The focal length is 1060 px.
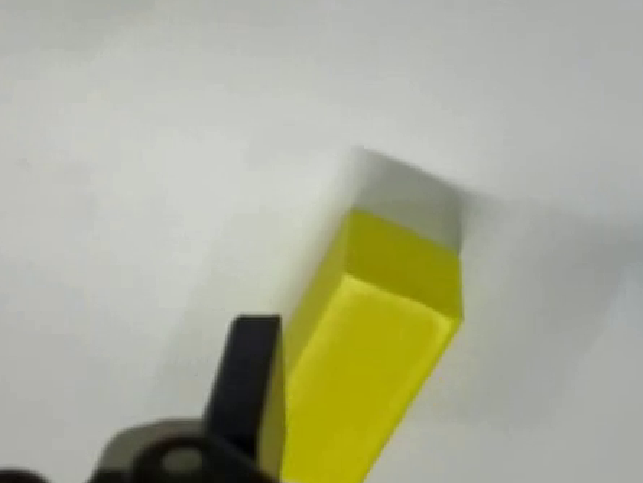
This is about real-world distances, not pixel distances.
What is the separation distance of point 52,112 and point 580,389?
0.481 ft

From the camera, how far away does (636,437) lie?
276 millimetres

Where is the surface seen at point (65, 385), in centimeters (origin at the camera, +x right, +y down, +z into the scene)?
(-6.6, 3.7, 28.0)

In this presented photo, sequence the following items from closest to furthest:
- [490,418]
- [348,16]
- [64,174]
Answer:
1. [348,16]
2. [64,174]
3. [490,418]

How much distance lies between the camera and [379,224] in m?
0.245

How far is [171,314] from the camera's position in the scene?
0.877 feet

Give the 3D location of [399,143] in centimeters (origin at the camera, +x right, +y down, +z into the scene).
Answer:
(1.8, -2.2, 23.8)

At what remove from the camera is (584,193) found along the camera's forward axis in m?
0.241

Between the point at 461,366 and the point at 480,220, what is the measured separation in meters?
0.043

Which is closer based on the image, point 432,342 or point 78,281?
point 432,342

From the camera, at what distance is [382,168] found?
0.795ft

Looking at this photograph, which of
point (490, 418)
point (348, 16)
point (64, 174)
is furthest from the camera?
point (490, 418)

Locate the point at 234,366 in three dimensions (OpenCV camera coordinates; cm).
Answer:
(-1.1, 1.6, 13.9)

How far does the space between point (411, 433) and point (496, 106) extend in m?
0.095

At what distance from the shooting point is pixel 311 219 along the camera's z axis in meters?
0.250

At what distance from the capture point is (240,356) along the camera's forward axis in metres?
0.141

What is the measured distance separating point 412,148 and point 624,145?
48 millimetres

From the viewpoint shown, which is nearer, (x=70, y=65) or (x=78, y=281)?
(x=70, y=65)

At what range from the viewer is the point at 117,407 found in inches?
11.15

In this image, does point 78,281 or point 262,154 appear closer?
point 262,154

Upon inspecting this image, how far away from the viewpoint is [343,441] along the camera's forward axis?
0.244m

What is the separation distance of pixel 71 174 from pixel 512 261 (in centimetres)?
10.6

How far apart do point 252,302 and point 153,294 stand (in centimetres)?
2.4
